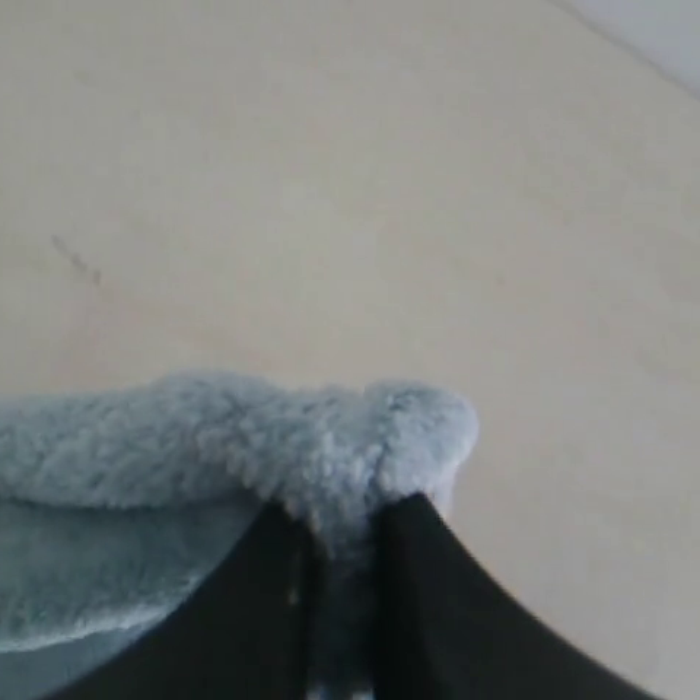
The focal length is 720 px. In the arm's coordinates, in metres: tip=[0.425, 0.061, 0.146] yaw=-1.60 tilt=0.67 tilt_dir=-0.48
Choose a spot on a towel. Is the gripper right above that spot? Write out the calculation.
Towel: pixel (56, 521)
Going straight down, the gripper lands at: (199, 499)
Offset right in the picture: about -0.046 m
Offset up in the picture: about -0.002 m
Picture right, in the arm's axes = (cos(yaw), sin(yaw)) = (cos(-1.60), sin(-1.60)) = (-0.029, -1.000)
Picture up, in the arm's axes = (-sin(yaw), cos(yaw)) = (1.000, -0.029)
Move = offset right * picture right + offset up * picture up = -0.046 * (-0.029, -1.000) + (-0.002) * (1.000, -0.029) = (-0.001, 0.046) m
Goal = tip + move = (0.425, 0.061) + (-0.001, 0.046) = (0.424, 0.107) m
Length of the move = sqrt((-0.001)^2 + 0.046^2) = 0.046 m
Lined up (within 0.02 m)? 0.046 >= 0.02, so no
